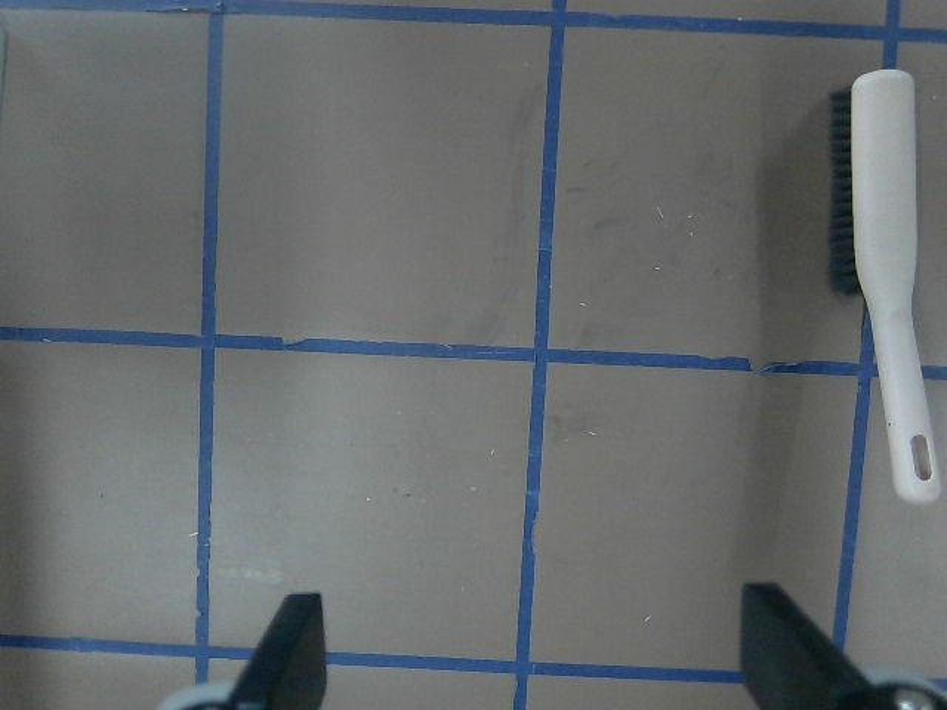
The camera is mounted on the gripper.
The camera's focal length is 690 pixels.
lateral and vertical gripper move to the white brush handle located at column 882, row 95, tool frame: Right by 0.245 m, then up by 0.196 m
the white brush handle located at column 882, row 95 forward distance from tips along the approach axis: 0.302 m
